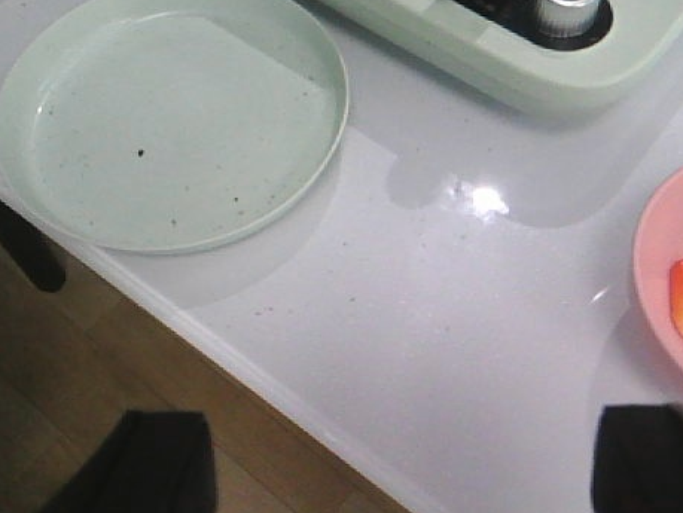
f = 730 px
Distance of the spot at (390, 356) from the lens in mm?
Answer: Roughly 342 mm
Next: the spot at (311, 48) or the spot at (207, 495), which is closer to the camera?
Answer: The spot at (207, 495)
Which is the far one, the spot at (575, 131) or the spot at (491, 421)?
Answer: The spot at (575, 131)
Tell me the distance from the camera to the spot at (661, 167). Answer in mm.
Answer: Roughly 381 mm
